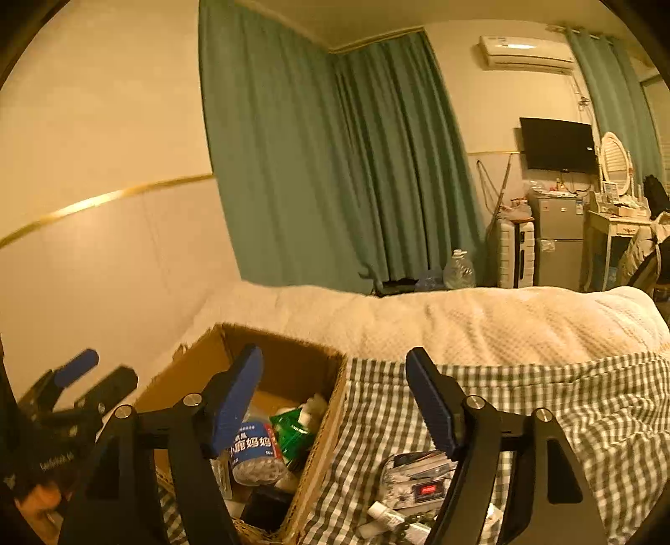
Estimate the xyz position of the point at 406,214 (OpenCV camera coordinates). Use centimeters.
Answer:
(64.5, -59.7, 222.7)

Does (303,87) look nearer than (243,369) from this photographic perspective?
No

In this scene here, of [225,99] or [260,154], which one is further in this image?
[260,154]

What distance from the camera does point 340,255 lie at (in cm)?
181.5

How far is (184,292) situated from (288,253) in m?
0.658

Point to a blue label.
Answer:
(255, 451)

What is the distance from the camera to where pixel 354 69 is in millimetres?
1858

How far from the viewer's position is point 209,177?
2.882 feet

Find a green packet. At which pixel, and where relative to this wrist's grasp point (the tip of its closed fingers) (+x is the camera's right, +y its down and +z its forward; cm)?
(292, 427), offset (-5.3, 14.3, 14.9)

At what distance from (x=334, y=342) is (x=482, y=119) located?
2.154 m

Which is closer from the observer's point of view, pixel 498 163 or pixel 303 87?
pixel 303 87

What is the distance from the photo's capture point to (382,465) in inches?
11.20

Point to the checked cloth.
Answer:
(593, 426)

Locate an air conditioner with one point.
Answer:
[525, 52]

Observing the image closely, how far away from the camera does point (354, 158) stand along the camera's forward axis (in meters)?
2.137

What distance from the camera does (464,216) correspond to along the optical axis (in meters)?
1.944

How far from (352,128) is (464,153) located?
1.026 metres

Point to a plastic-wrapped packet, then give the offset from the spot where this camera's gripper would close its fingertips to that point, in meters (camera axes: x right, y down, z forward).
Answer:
(418, 476), offset (0.098, 0.195, 0.101)

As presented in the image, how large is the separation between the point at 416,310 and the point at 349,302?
18.4 centimetres

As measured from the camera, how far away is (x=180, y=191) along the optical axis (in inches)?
30.43

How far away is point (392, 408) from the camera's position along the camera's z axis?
0.383 m

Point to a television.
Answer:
(557, 144)

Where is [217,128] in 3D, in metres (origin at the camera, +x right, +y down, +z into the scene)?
(-0.509, -0.658, 0.890)
